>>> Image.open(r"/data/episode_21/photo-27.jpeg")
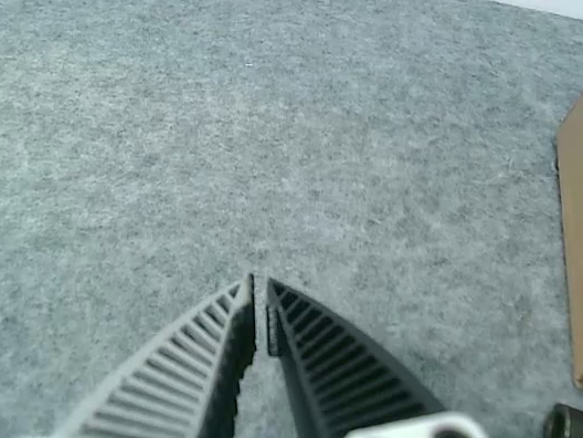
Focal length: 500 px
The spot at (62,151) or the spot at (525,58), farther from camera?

The spot at (525,58)

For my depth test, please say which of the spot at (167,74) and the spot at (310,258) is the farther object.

The spot at (167,74)

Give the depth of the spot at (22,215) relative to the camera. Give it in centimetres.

Around 25.1 centimeters

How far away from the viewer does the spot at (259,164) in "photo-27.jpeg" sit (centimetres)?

Around 28.0 centimeters

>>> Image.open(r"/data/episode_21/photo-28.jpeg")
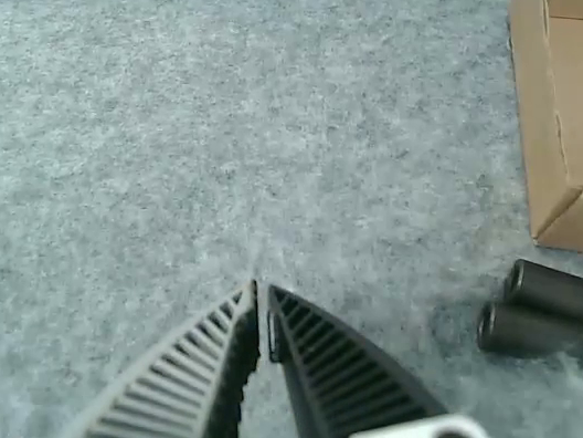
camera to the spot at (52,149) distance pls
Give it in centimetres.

Around 26.2 centimeters

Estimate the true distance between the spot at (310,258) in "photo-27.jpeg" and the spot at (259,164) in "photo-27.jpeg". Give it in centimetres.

Around 6.6 centimeters

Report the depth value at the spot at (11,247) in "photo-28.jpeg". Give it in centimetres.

Around 23.8 centimeters

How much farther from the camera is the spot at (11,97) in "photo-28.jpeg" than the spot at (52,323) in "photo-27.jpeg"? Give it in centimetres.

5.8 centimeters

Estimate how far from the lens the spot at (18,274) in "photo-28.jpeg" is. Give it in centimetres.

Around 23.1 centimeters

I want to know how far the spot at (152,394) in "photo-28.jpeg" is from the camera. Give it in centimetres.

Around 8.6 centimeters

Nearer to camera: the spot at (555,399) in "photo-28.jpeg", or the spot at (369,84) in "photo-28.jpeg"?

The spot at (555,399) in "photo-28.jpeg"

